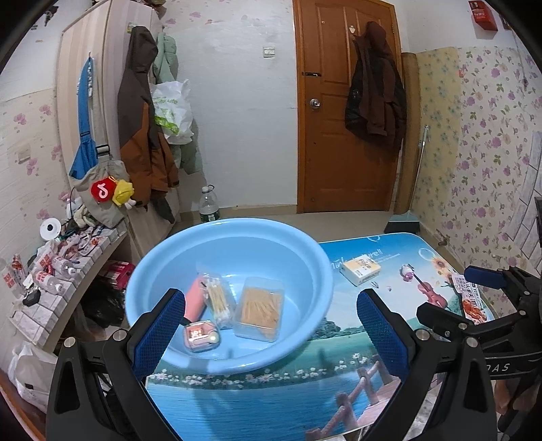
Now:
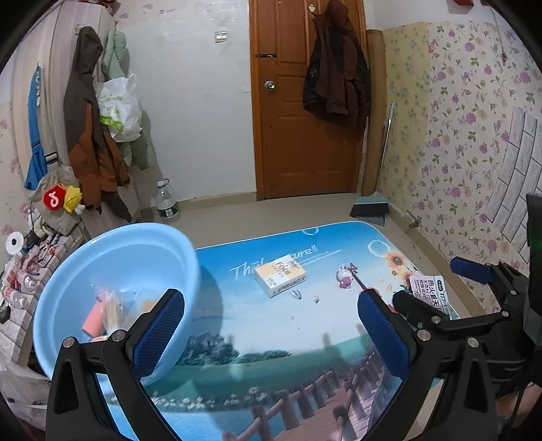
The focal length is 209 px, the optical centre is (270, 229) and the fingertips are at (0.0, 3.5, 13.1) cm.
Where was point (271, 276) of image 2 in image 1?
[358, 269]
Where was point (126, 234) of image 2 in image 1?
[228, 226]
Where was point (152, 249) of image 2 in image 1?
[258, 241]
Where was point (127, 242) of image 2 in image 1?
[231, 233]
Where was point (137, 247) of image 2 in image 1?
[240, 239]
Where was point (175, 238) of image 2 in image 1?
[292, 233]
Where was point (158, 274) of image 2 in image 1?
[257, 265]
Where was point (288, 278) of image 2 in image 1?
[370, 271]
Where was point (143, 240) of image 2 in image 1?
[249, 232]
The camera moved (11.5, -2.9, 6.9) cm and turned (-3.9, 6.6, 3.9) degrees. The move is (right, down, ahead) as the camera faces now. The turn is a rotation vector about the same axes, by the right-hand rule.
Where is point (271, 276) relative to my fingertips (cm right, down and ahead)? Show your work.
Same point in image 1: (358, 269)
Lens distortion: too large to triangulate
Estimated depth ≈ 29.0 cm
Right of the camera = (x − centre x) × depth / focal length = (271 − 270) × 29.0 / 209 = 0.1 cm
Down from the camera = (y − centre y) × depth / focal length = (276 − 229) × 29.0 / 209 = 6.5 cm
From the fingertips = (right, down, depth) − fingertips = (0.1, 6.5, 29.0) − (0.0, 3.5, 13.1) = (0.1, 3.0, 15.9) cm
Would closing now pinch that exact spot? no
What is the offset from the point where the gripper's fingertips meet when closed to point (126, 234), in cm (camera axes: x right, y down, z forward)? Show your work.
Same point in image 1: (228, 226)
Lens distortion: too large to triangulate
Estimated depth ≈ 27.2 cm
Right of the camera ≈ -22.8 cm
Down from the camera ≈ 0.8 cm
From the fingertips = (right, down, depth) − fingertips = (-22.8, 0.8, 27.2) − (0.0, 3.5, 13.1) = (-22.8, -2.7, 14.1) cm
Would closing now pinch that exact spot? no
